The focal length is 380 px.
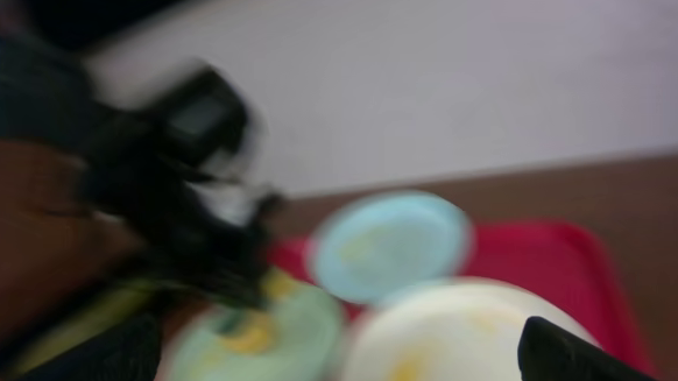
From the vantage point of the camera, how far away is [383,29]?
0.557 metres

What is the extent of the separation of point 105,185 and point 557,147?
57.0 cm

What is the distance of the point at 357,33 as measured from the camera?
0.571m

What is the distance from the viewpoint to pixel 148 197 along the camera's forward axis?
25.8cm

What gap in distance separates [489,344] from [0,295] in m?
0.856

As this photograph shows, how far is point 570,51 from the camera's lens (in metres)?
0.494

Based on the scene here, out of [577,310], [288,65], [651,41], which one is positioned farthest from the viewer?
[288,65]

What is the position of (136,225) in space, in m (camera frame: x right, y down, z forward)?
(-0.142, 0.025, 0.264)

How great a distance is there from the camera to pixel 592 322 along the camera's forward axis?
28.7 centimetres

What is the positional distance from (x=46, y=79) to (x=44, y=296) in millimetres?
586

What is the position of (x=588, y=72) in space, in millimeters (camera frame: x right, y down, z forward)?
(331, -156, 498)

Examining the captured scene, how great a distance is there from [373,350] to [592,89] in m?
0.454

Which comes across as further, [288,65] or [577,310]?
[288,65]

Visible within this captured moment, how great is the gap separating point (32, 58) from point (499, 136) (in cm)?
55.4

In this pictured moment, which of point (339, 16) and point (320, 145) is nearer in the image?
point (339, 16)

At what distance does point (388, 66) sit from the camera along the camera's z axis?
579 millimetres

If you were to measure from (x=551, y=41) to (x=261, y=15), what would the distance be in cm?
42.7

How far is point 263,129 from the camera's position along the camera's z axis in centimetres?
70.8

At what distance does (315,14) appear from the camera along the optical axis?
0.578 metres

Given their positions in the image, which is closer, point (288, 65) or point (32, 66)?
point (32, 66)

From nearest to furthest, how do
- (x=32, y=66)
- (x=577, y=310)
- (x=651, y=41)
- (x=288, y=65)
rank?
(x=32, y=66), (x=577, y=310), (x=651, y=41), (x=288, y=65)

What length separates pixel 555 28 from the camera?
0.487 meters

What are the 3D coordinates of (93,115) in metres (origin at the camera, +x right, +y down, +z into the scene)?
(-0.151, -0.046, 0.231)
